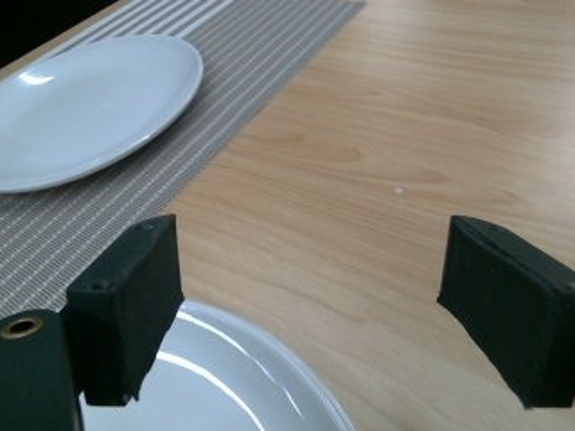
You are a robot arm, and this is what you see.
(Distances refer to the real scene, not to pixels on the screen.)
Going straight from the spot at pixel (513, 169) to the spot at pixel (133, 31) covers 40.0 cm.
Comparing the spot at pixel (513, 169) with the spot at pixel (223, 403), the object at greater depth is the spot at pixel (513, 169).
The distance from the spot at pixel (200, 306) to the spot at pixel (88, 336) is 8.6 cm.
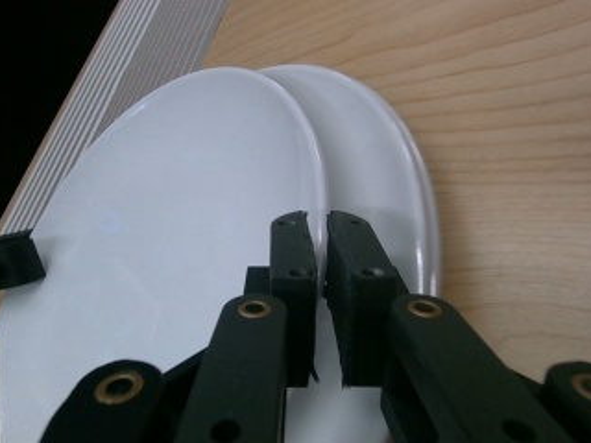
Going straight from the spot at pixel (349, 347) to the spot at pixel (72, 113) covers 50.0 cm.
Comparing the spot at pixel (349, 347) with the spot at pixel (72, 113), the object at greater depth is the spot at pixel (72, 113).
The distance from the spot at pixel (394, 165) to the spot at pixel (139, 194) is 14.0 cm.
